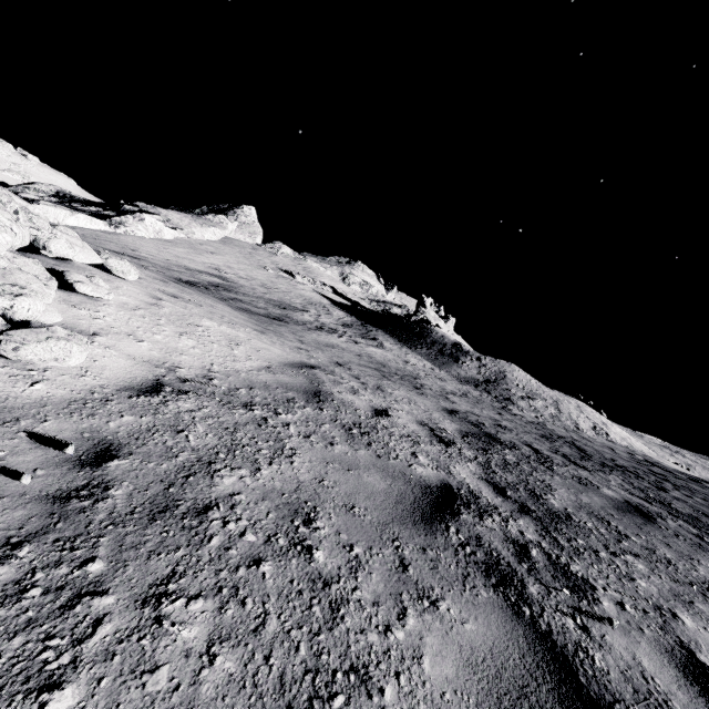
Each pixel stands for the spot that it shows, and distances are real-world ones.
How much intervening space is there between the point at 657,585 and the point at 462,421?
191 inches

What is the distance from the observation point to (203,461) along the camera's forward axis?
269cm

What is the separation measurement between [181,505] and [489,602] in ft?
6.61

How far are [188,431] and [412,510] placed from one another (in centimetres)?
202

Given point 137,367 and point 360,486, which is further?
point 137,367

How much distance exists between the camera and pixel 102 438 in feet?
8.37

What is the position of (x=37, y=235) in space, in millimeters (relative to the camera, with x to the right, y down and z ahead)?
(-4001, -1501, 4469)

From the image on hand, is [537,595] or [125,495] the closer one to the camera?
[125,495]

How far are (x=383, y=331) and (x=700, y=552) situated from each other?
26694 mm

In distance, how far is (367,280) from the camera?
56.6 m

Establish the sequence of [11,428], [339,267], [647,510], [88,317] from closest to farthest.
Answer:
[11,428] < [88,317] < [647,510] < [339,267]

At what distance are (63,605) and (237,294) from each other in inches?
849

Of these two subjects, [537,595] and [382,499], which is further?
[382,499]

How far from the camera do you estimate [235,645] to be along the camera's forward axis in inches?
58.5

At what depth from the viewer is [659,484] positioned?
8.55m

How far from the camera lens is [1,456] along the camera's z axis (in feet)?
6.77

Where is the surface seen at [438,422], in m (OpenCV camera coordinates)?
(1.62, 1.32, 6.85)

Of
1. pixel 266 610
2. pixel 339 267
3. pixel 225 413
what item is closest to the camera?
pixel 266 610

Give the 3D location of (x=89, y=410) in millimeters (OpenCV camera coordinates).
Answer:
(-2127, 448, 2842)

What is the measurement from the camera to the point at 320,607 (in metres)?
1.80

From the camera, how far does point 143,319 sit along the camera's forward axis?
4.88 m

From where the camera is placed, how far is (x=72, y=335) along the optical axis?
329 cm

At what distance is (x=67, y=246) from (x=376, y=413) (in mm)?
4798
